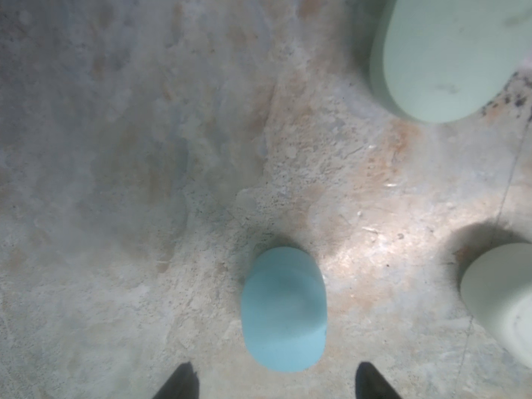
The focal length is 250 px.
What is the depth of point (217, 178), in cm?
12.1
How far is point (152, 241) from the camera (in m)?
0.138
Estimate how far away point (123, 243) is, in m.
0.141
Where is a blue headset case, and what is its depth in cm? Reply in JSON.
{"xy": [283, 311], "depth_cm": 11.6}
